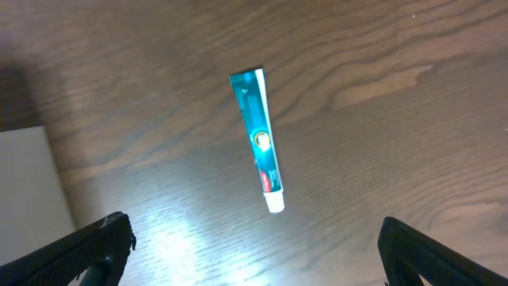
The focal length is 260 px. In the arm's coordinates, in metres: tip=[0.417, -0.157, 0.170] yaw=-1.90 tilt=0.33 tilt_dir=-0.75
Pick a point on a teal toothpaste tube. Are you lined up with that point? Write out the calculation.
Teal toothpaste tube: at (248, 82)
Going straight down, the gripper lands at: (228, 153)
Offset right in the image ~ 0.019 m
Offset up in the image ~ 0.073 m
Image right, in the arm's axes = (cos(yaw), sin(yaw)) = (cos(-1.90), sin(-1.90)) = (-0.323, -0.946)
Image up, in the arm's axes = (-sin(yaw), cos(yaw)) = (0.946, -0.323)
Move = offset right * image right + offset up * image up = 0.019 * (-0.323, -0.946) + 0.073 * (0.946, -0.323) = (0.063, -0.042) m
Target = tip + move = (0.417, -0.157) + (0.063, -0.042) = (0.480, -0.199) m
Distance to move = sqrt(0.063**2 + (-0.042)**2) = 0.076 m
Lined up (within 0.02 m)? 0.076 >= 0.02, so no
